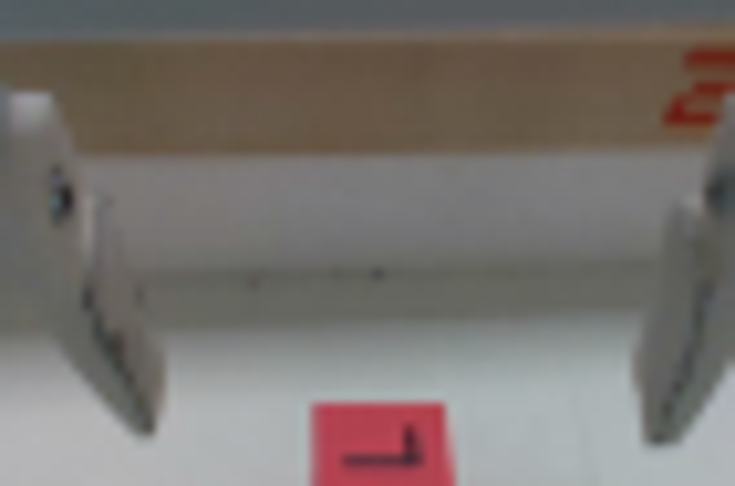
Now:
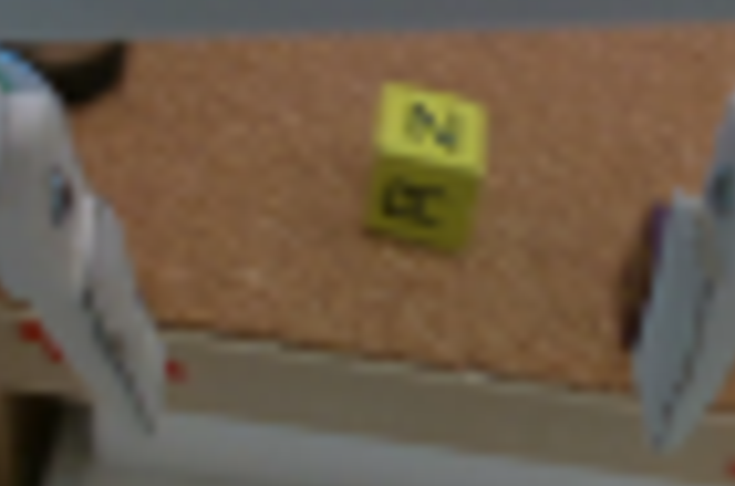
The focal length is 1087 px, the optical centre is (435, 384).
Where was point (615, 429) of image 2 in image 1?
[504, 77]
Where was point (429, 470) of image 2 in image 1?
[311, 216]
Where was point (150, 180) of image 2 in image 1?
out of view
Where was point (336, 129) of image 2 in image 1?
out of view
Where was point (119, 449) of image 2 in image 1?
out of view
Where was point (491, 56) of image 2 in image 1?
out of view
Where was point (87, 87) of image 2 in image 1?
out of view
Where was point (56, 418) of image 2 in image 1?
out of view
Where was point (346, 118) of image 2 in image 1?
out of view
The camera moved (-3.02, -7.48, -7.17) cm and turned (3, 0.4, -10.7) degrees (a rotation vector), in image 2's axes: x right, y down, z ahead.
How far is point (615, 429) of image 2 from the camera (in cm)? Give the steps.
Same point in image 1: (504, 77)
Lens distortion: small
With the camera's turn undone = (504, 77) rotated by (-3, -0.4, 10.7) degrees = (545, 155)
Parallax in y = 155 - 429 = -274 px
Pixels from centre = 155 - 384 = -229 px
Depth = (focal length × move down - pixels from centre × move ahead) / parallax = (1087 × (-7.48) - (-229) × (-7.17)) / (-274) = (-8130.76 - 1641.93) / (-274) = -9772.69 / (-274) = 35.7 cm
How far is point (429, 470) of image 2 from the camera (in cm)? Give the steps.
Same point in image 1: (311, 216)
Lens distortion: small
With the camera's turn undone = (311, 216) rotated by (-3, -0.4, 10.7) degrees = (332, 253)
Parallax in y = 253 - 470 = -217 px
Pixels from centre = 253 - 384 = -131 px
Depth = (focal length × move down - pixels from centre × move ahead) / parallax = (1087 × (-7.48) - (-131) × (-7.17)) / (-217) = (-8130.76 - 939.27) / (-217) = -9070.03 / (-217) = 41.8 cm
